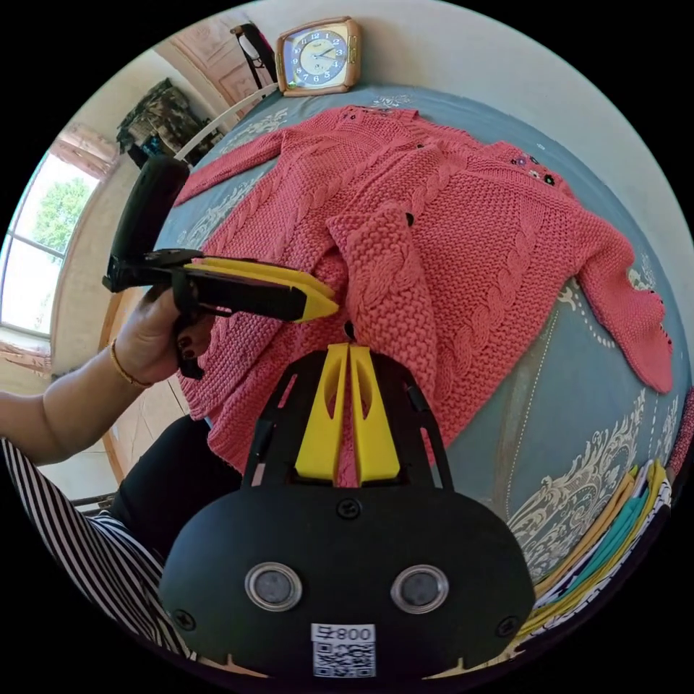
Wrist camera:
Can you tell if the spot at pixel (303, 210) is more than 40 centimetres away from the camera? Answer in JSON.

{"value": false}

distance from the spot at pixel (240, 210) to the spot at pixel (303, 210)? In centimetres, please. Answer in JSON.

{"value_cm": 16.4}

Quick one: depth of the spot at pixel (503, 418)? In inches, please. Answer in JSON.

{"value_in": 7.2}

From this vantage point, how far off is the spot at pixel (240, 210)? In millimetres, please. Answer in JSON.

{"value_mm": 282}

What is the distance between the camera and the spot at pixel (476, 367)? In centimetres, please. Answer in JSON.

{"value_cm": 17.0}

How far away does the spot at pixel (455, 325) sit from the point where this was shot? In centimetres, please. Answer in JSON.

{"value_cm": 18.1}

